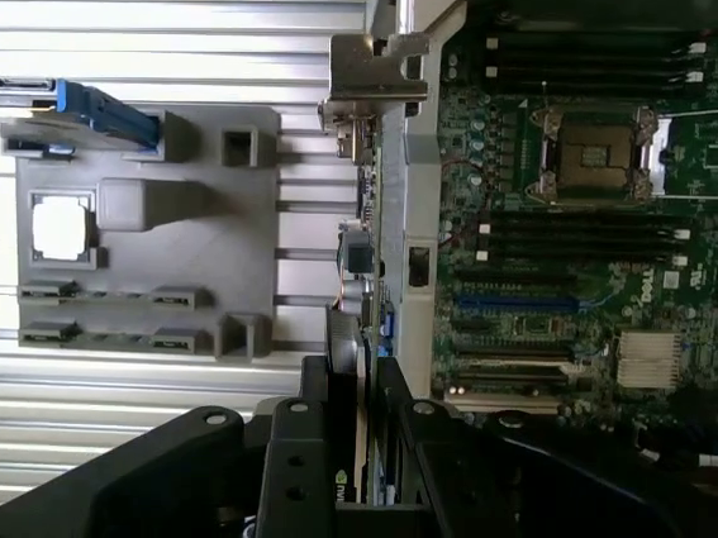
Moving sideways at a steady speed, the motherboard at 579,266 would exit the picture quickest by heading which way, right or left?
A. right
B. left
A

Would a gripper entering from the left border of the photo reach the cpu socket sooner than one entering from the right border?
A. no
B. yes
A

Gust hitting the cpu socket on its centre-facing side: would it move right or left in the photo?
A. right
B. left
A

